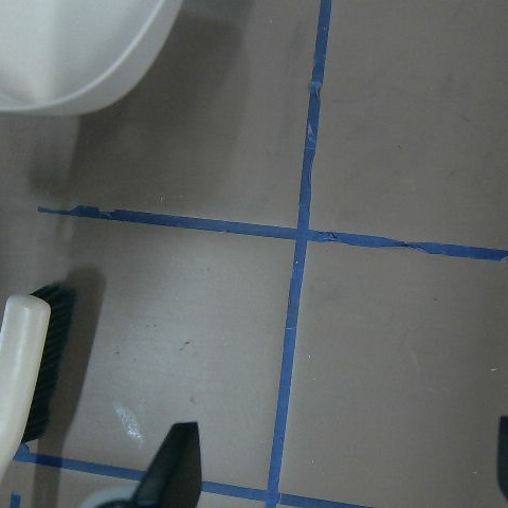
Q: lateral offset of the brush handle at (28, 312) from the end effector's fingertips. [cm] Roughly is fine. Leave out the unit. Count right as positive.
-25

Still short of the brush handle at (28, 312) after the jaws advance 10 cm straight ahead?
yes

